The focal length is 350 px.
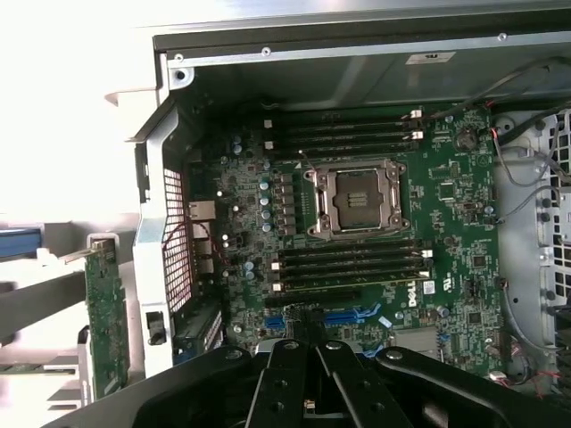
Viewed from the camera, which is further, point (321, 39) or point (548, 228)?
point (548, 228)

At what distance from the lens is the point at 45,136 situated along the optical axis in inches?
14.37

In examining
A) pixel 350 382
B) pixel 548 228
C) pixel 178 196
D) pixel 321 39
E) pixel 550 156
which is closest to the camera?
pixel 350 382

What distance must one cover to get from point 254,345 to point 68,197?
0.249m

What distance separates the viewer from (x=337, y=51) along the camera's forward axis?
20.3 cm

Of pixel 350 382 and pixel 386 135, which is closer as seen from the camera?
pixel 350 382

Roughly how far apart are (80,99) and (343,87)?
27.1 cm

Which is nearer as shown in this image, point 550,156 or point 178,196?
point 178,196

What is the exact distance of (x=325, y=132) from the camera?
13.60 inches

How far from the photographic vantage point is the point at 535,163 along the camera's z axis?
1.197 ft

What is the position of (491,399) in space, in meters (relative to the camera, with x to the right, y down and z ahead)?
(0.049, 0.043, 0.082)

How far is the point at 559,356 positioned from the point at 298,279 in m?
0.247

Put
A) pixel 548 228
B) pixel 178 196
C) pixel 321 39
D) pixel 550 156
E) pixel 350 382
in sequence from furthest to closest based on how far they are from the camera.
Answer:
pixel 548 228 > pixel 550 156 > pixel 178 196 > pixel 321 39 > pixel 350 382

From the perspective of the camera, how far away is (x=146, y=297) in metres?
0.202

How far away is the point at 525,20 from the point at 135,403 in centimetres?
27.1

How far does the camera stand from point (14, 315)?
10.09 inches

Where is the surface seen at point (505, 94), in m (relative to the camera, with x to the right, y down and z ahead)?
(0.203, -0.115, 0.320)

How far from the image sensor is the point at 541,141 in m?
0.368

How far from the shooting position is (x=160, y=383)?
3.54 inches

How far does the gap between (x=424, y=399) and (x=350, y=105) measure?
0.296 m

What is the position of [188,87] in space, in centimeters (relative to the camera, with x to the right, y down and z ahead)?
(-5.6, -7.6, 20.4)

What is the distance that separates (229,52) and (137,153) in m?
0.082

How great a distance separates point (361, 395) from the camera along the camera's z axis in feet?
0.268
